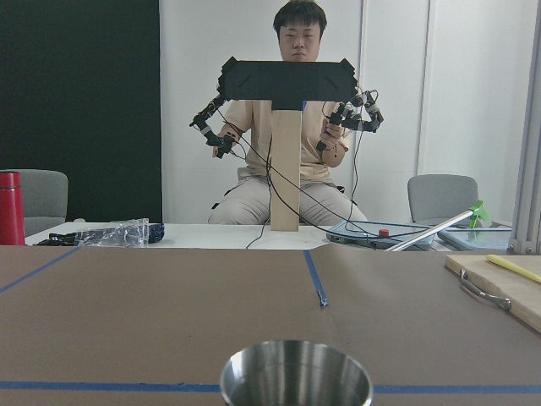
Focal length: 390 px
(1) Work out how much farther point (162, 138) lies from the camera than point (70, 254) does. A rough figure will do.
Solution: 1.84 m
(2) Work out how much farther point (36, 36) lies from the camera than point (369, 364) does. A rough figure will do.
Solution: 1.93 m
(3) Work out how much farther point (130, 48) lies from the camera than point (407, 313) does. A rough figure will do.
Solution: 1.89 m
